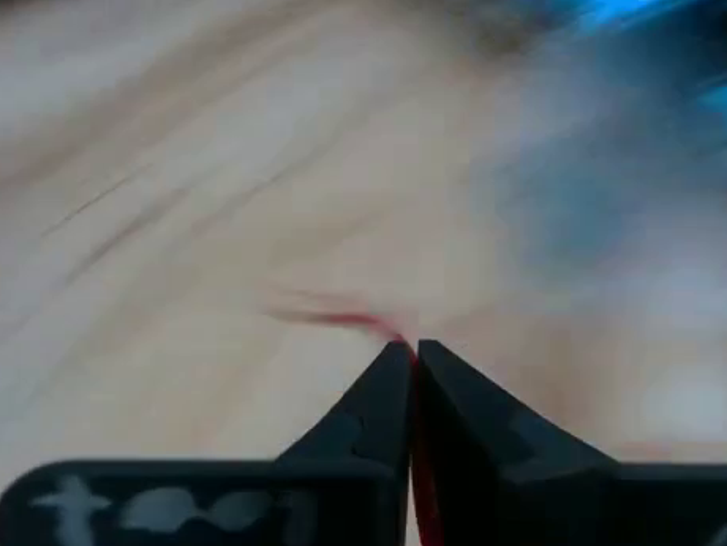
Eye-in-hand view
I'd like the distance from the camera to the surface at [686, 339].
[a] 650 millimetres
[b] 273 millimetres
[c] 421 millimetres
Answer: [b]
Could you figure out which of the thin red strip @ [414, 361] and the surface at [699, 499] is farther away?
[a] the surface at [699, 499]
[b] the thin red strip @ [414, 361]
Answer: [b]
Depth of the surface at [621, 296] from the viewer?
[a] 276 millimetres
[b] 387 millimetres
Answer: [a]
